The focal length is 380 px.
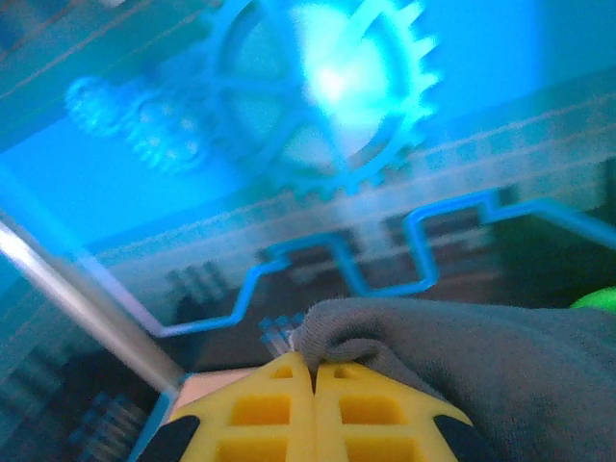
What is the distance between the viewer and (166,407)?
2.878 feet

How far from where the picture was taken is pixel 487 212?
19.46 inches

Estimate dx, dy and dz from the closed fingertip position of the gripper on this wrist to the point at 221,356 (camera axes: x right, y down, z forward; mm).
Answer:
(-195, 234, 736)

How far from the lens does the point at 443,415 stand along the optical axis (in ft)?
0.203

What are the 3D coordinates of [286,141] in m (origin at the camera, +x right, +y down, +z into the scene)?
(-0.030, -0.120, 0.487)

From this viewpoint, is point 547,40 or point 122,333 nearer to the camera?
point 547,40

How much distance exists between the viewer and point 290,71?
433mm

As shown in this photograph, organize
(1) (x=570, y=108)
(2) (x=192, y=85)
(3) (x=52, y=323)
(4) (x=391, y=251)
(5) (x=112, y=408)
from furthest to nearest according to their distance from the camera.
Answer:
(5) (x=112, y=408) > (3) (x=52, y=323) > (4) (x=391, y=251) > (2) (x=192, y=85) > (1) (x=570, y=108)

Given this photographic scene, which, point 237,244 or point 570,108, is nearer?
point 570,108

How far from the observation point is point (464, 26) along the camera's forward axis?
37.3cm

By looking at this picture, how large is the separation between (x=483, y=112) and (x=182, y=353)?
2.520 feet

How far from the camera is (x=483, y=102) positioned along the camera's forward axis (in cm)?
41.3

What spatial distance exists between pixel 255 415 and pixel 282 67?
0.425 m

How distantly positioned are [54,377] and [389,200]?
2.261 ft

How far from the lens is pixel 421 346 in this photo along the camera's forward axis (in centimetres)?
8.9

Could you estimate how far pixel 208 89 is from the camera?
46.2 centimetres

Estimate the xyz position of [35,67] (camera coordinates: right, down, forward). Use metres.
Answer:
(-0.356, -0.217, 0.484)

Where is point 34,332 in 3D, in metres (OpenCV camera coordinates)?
(-0.505, 0.179, 0.683)

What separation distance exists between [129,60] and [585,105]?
52.2 centimetres

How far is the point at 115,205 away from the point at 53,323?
302 millimetres

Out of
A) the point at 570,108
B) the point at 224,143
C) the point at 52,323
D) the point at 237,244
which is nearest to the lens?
the point at 570,108

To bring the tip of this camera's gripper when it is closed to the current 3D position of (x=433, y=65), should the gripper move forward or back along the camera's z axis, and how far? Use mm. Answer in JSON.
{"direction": "forward", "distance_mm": 308}

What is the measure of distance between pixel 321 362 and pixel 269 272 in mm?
562

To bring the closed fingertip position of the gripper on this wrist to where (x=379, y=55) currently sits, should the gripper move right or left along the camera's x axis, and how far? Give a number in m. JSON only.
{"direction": "right", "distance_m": 0.074}

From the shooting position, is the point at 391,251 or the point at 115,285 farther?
the point at 115,285

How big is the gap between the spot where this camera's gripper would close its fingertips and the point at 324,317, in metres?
0.018

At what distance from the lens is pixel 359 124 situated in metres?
0.456
